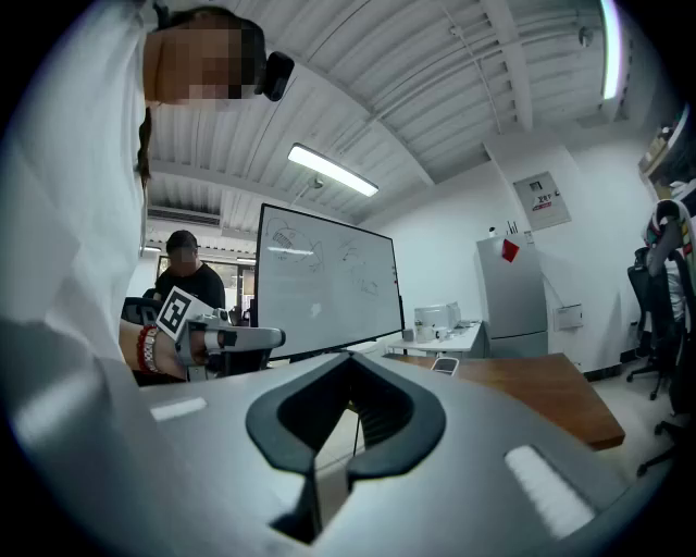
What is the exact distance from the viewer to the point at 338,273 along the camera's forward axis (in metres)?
1.14

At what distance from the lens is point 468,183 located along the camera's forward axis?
5.895ft

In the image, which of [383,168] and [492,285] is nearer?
[492,285]

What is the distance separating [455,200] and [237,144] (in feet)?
9.58

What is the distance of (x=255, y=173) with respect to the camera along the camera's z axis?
1.97m

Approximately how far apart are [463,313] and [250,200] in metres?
3.75

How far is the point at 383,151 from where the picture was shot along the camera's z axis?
184.2cm

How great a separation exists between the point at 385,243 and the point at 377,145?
4.383ft

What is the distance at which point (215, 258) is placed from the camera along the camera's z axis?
3.71 metres

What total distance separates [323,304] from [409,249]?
1.87 m

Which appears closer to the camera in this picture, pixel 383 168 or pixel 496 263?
pixel 496 263

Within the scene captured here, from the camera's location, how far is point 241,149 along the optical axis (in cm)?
153.7

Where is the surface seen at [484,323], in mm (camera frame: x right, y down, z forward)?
(1375, 523, 1374)

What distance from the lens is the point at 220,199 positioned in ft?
7.71

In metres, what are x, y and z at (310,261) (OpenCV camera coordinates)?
(-0.260, -0.073, 1.024)

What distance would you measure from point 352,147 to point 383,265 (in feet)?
5.12

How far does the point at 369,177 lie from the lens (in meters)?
2.33

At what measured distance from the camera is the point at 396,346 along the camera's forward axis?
3.826ft

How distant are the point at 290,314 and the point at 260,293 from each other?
0.21 metres

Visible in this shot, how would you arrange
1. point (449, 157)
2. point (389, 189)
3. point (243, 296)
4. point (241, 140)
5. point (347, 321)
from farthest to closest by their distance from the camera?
point (243, 296) > point (389, 189) > point (449, 157) > point (241, 140) > point (347, 321)

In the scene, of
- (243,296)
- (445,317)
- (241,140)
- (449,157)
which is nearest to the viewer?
(445,317)

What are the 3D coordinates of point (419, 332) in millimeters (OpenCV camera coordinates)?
(520, 454, 1156)
